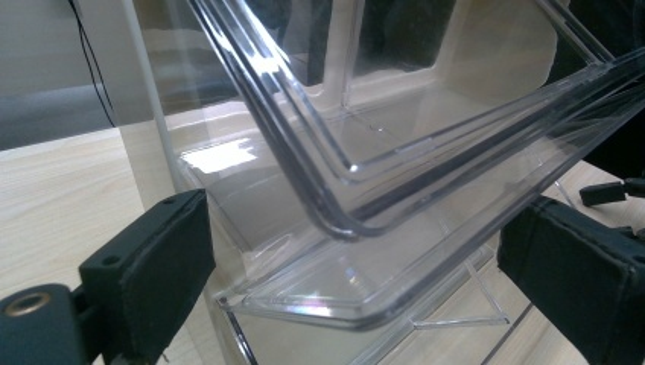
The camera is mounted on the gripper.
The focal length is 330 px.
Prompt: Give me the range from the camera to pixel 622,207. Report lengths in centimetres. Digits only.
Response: 39.8

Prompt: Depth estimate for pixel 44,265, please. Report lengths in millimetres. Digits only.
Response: 253

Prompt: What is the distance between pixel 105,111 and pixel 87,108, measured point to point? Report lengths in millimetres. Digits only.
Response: 92

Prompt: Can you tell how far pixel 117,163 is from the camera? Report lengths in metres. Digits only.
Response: 0.352

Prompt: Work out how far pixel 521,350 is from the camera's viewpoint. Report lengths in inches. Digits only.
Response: 9.7

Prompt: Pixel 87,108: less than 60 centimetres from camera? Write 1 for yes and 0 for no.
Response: 0

